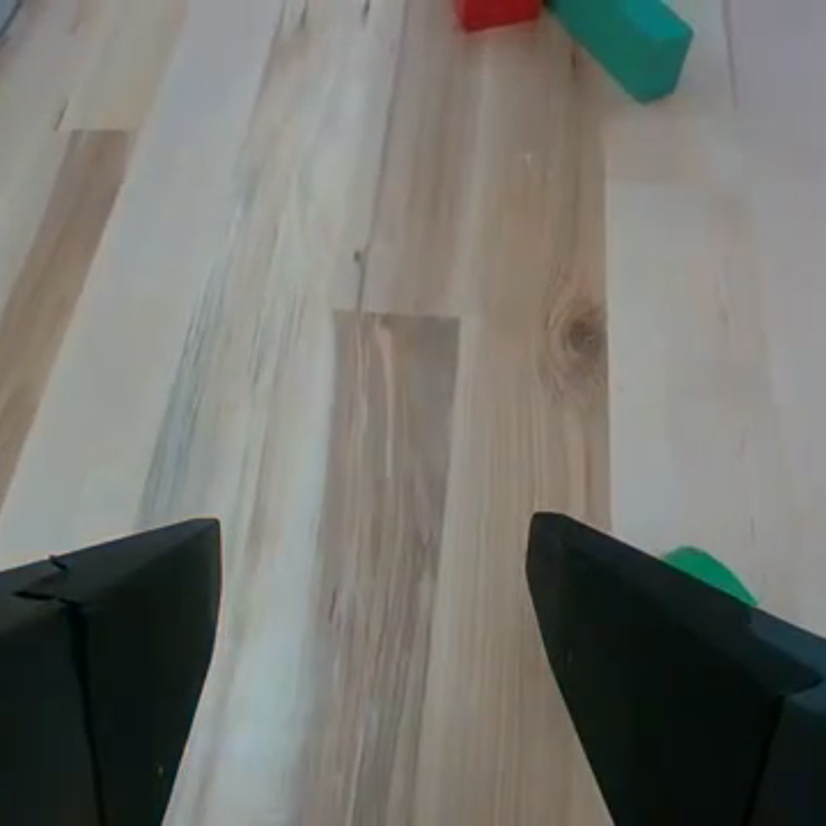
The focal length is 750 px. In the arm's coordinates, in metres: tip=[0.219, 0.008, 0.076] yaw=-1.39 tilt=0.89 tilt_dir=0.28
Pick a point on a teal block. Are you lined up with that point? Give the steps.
Teal block: at (636, 47)
Where the gripper would land if it went straight down: (392, 676)
Error right in the image ≈ 0.097 m
Error up in the image ≈ 0.202 m
Image right, in the arm's axes = (cos(yaw), sin(yaw)) = (cos(-1.39), sin(-1.39)) = (0.180, -0.984)
Image up, in the arm's axes = (-sin(yaw), cos(yaw)) = (0.984, 0.180)
Move = error right × image right + error up × image up = 0.097 × (0.180, -0.984) + 0.202 × (0.984, 0.180) = (0.216, -0.059) m
Target = tip + move = (0.219, 0.008) + (0.216, -0.059) = (0.435, -0.051) m
Length of the move = √(0.216² + (-0.059)²) = 0.224 m
Lined up (within 0.02 m)? 0.224 ≥ 0.02, so no
